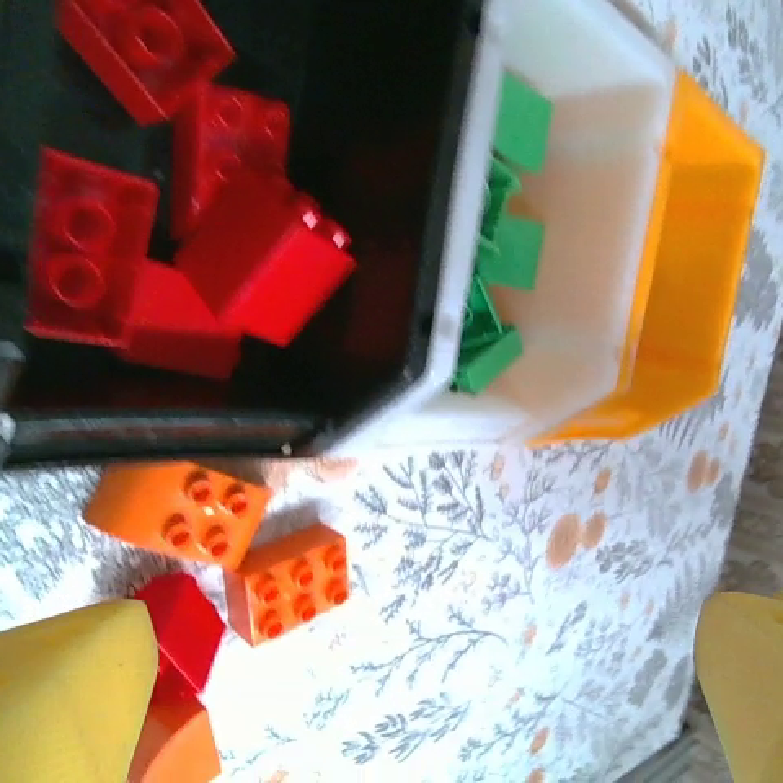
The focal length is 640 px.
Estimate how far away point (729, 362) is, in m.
0.587
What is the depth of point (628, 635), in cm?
55.0
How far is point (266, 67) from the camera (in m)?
0.219
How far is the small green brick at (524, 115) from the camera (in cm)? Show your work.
True span ~ 3.3 cm
Edge pixels: (517, 165), (529, 86)
Apparent span = sqrt((529 - 517)**2 + (165 - 86)**2) = 80 px
Distance from the camera = focal length * true span / apparent span = 640 * 3.3 / 80 = 26.4 cm
